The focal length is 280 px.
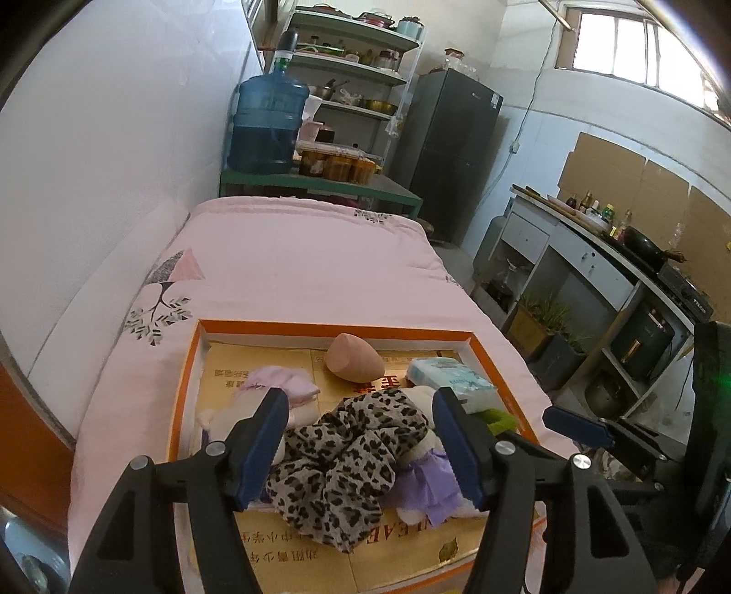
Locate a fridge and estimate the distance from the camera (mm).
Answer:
(450, 151), 1803 mm

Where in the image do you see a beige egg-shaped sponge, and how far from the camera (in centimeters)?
[353,363], 23.7 centimeters

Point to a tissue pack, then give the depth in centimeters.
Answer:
(450,377), 22.5 centimeters

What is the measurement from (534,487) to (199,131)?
738 mm

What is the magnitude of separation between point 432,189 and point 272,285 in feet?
6.633

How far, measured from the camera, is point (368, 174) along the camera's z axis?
1.016 metres

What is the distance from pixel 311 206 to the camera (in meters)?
0.578

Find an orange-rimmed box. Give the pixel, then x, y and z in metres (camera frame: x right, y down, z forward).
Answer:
(191, 366), at (-0.138, 0.038, 0.193)

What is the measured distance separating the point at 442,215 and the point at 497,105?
3.637ft

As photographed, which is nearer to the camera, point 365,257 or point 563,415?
point 563,415

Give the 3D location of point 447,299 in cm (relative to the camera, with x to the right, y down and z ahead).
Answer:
(13.8, -3.1, 44.2)

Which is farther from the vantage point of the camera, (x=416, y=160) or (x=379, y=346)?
(x=416, y=160)

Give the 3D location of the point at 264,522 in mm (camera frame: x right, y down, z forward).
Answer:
(-64, 133, 139)

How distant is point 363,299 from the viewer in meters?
0.375

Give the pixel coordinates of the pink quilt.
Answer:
(297, 265)

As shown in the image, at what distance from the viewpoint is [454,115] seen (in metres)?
1.595

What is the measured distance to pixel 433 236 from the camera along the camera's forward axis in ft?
7.475

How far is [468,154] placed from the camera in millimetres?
1847

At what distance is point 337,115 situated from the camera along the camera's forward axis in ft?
5.821

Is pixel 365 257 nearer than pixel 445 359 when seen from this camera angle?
No

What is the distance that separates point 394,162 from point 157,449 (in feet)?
7.824

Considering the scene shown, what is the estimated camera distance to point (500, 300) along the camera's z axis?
1.497 meters

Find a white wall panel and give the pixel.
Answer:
[92, 183]
